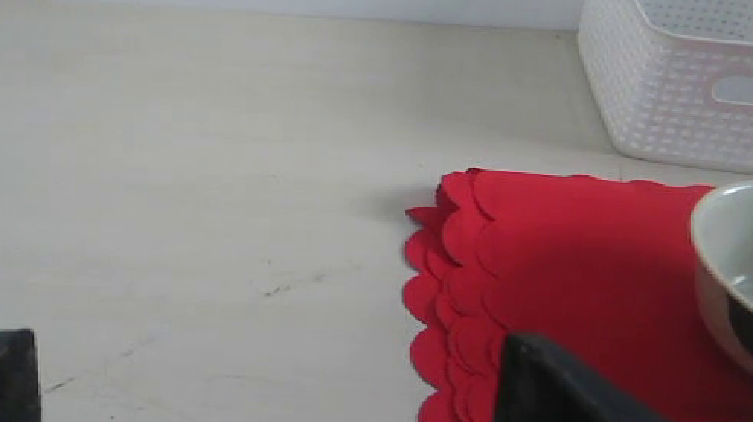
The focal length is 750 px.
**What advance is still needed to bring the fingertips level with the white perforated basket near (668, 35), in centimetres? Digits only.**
30.2

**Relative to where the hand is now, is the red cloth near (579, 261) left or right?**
right

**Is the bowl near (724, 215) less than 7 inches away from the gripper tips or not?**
nope

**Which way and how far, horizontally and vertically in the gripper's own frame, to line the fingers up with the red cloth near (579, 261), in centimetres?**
right by 14.3 / down by 8.4

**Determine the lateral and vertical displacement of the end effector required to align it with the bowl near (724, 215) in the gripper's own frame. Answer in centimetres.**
right by 19.5 / down by 5.5

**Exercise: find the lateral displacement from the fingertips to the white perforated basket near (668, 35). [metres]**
right by 0.210

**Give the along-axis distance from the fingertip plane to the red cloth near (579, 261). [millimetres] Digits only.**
215

